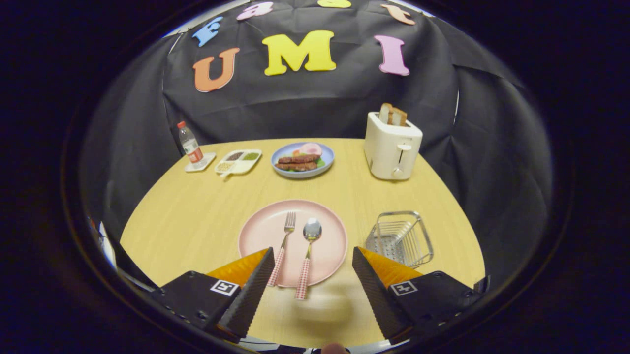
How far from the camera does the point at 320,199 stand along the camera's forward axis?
0.373 m

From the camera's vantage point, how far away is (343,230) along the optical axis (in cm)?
27.3

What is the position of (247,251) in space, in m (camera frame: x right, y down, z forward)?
(-0.131, 0.149, 0.240)

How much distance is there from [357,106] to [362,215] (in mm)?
606

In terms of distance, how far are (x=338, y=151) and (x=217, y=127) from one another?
2.277 ft

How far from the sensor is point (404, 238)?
260mm

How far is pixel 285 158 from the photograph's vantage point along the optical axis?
0.467m

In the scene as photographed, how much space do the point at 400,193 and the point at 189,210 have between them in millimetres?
589

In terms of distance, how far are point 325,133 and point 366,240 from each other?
25.15 inches

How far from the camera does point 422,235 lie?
0.853ft

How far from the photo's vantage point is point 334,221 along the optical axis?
298 millimetres

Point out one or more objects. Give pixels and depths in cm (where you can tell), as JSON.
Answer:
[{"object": "pink plate", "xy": [266, 235], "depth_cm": 27.8}, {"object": "wire cutlery holder", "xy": [400, 238]}, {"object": "white divided dish", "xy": [238, 161], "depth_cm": 50.3}, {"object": "fork", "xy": [288, 230], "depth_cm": 29.0}, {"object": "water bottle", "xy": [190, 144]}, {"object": "spoon", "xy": [311, 237], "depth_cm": 27.6}]

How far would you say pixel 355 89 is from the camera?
0.609 meters

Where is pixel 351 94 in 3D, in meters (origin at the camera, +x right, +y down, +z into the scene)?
(0.151, -0.464, 0.627)

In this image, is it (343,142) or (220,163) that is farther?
(343,142)

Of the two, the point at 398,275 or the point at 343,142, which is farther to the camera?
the point at 343,142

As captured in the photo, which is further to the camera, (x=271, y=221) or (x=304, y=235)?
(x=271, y=221)

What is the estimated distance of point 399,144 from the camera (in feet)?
1.138
